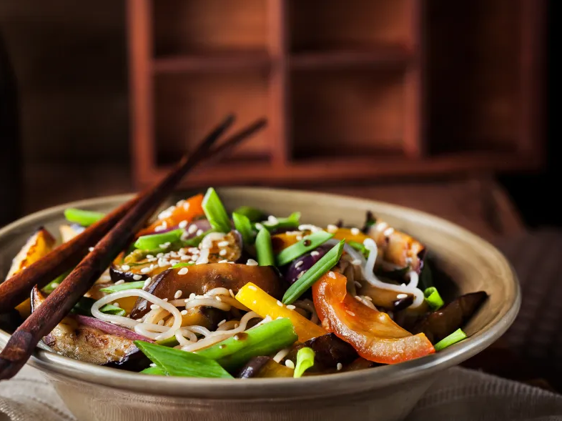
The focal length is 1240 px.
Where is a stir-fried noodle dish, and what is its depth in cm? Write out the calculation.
Location: (253, 295)
Opposite edges: (6, 277), (482, 299)
Apparent span = sqrt((482 - 6)^2 + (299 - 277)^2) = 477 px
Actual span: about 15.5 cm
Distance = focal length * actual span / apparent span = 1240 * 15.5 / 477 = 40.3 cm
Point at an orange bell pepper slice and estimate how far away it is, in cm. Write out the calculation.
Location: (365, 324)
Opposite edges: (313, 289), (417, 357)
Apparent span = sqrt((417 - 313)^2 + (357 - 289)^2) = 124 px
Actual span: about 3.9 cm
Distance = focal length * actual span / apparent span = 1240 * 3.9 / 124 = 39.0 cm
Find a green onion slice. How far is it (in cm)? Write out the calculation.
Location: (181, 362)
Opposite edges: (135, 345), (231, 377)
Apparent span = sqrt((231 - 135)^2 + (377 - 345)^2) = 101 px
Actual span: about 3.0 cm
Distance = focal length * actual span / apparent span = 1240 * 3.0 / 101 = 36.8 cm
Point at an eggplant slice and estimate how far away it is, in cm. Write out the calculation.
Location: (209, 281)
Opposite edges: (136, 301), (277, 271)
Apparent span = sqrt((277 - 136)^2 + (301 - 271)^2) = 144 px
Actual span: about 4.7 cm
Distance = focal length * actual span / apparent span = 1240 * 4.7 / 144 = 40.5 cm
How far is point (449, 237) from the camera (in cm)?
46.2
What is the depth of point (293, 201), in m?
0.504
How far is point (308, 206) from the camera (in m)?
0.502
